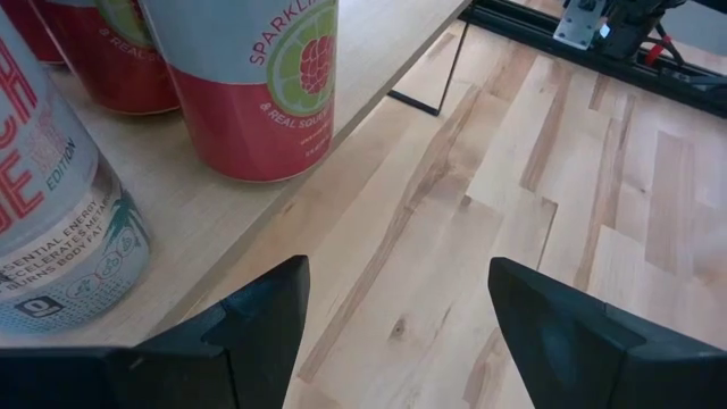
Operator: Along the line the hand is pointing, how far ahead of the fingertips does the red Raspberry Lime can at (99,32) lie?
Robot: 2.4 inches from the fingertips.
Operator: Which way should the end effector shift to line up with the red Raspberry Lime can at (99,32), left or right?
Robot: Pretty sure it's left.
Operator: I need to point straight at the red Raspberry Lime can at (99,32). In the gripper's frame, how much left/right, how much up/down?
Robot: Go 4.6 inches to the left and 2.8 inches up.
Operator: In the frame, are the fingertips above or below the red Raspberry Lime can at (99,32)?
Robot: The fingertips appear below the red Raspberry Lime can at (99,32) in the frame.
